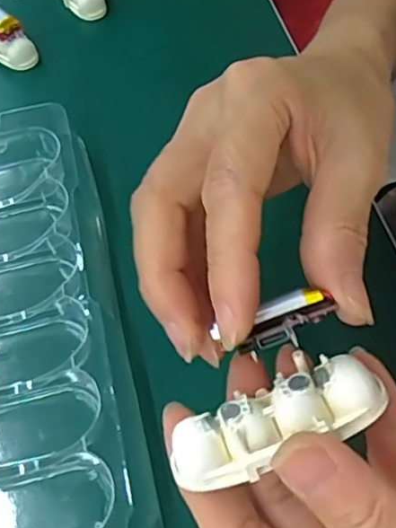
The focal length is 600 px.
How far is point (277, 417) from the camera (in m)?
0.165
